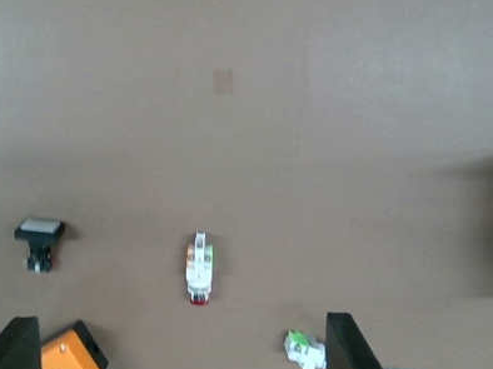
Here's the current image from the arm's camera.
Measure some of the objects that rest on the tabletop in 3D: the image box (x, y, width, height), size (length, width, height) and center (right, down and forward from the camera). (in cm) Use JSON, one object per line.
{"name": "black plastic part", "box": [14, 221, 51, 52], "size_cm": [5.7, 5.4, 3.2], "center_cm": [-24.2, 7.7, 57.6]}
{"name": "white toy car", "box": [186, 231, 27, 74], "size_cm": [8.2, 2.7, 3.7], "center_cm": [-5.6, 10.0, 58.9]}

